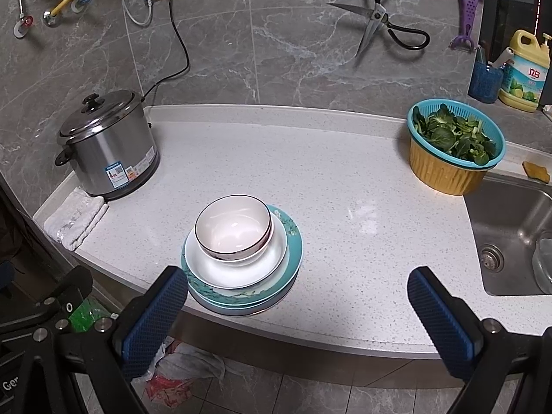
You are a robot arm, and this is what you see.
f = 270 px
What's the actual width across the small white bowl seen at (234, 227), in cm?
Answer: 11.4 cm
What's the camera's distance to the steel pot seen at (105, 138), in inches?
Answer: 18.3 in
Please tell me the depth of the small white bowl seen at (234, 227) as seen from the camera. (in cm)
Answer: 40.2 cm
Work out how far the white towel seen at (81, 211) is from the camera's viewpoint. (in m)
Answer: 0.499 m
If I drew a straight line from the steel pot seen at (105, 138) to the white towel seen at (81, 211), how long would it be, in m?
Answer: 0.204 m
